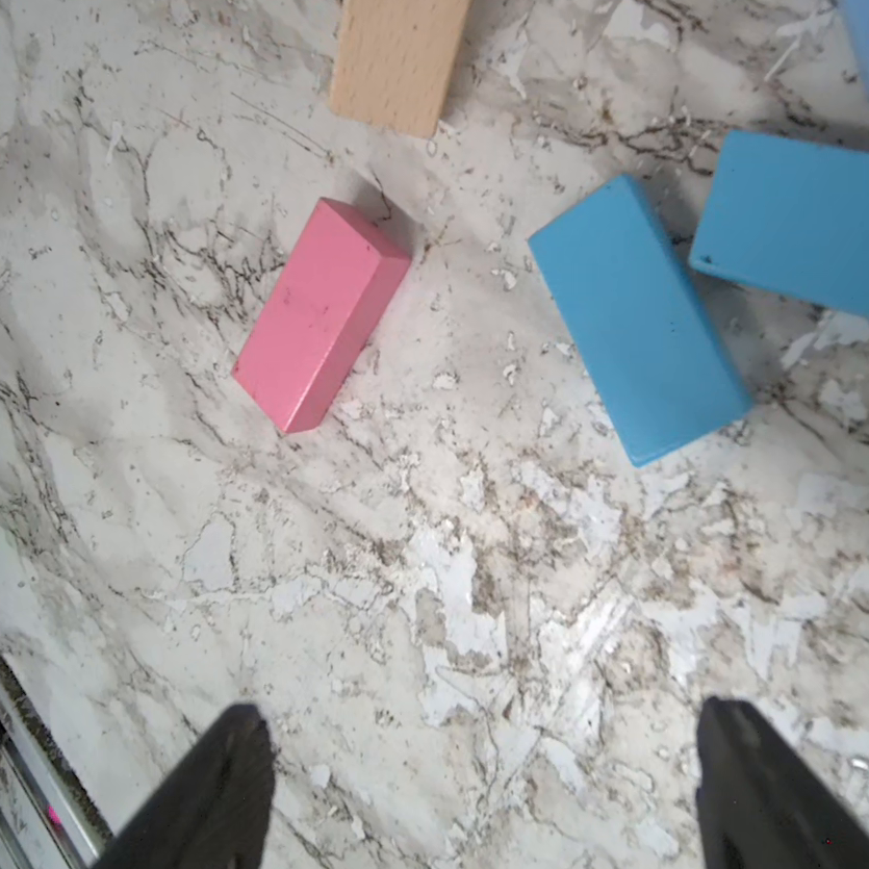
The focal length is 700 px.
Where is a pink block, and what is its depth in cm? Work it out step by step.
Position in the image: (324, 314)
Opposite edges: (264, 414), (372, 220)
Size in pixels = sqrt((372 - 264)^2 + (414 - 220)^2) = 222 px
Real size ≈ 6.3 cm
Distance from the camera = focal length * real size / size in pixels = 700 * 6.3 / 222 = 19.9 cm
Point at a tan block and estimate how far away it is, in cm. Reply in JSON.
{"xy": [409, 13], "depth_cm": 16.0}
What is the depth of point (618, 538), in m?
0.177
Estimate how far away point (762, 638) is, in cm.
16.1
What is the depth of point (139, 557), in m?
0.263
